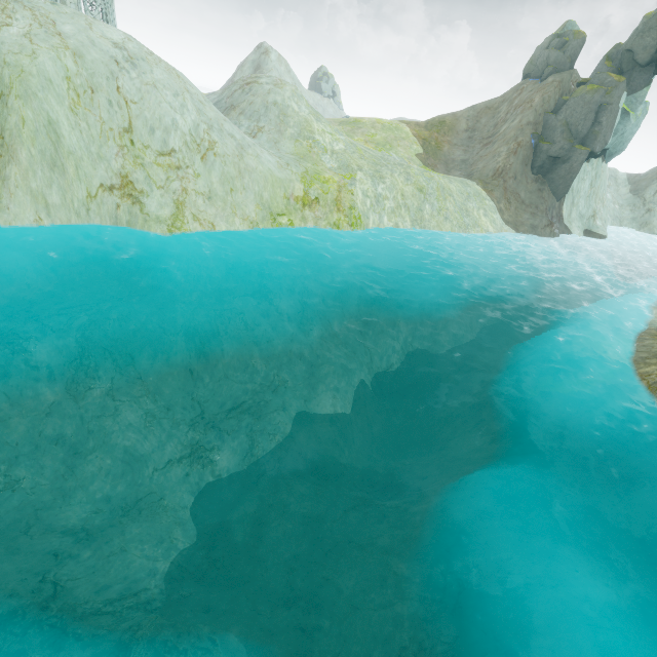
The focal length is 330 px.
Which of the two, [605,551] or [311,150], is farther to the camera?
[311,150]

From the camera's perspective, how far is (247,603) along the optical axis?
10.5 meters

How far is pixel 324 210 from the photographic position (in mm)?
23344

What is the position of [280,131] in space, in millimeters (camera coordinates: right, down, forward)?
(-3690, -15195, 25391)

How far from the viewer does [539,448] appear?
45.1ft

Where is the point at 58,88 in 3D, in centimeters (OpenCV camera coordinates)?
(-1215, -1076, 1475)

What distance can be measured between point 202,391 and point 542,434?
51.3ft

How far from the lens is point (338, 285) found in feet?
72.3

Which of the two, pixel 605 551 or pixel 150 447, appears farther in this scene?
pixel 150 447

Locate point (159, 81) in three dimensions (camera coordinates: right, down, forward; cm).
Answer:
(-905, -1323, 1761)

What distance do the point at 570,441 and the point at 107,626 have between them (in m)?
16.4

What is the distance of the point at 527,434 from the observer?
14.6 meters

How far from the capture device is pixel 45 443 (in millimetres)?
12641

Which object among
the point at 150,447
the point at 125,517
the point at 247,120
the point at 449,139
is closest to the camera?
the point at 125,517

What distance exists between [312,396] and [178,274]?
30.6 ft

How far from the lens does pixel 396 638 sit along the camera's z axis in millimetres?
9070

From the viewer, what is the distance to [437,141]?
40.0m

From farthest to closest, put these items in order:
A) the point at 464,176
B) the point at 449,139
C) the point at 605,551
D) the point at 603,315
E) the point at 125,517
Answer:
the point at 449,139 > the point at 464,176 > the point at 603,315 > the point at 125,517 > the point at 605,551

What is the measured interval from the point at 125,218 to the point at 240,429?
12283 mm

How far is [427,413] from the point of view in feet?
68.6

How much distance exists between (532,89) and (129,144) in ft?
141

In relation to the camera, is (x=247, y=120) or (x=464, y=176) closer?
(x=247, y=120)

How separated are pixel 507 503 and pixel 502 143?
3909cm
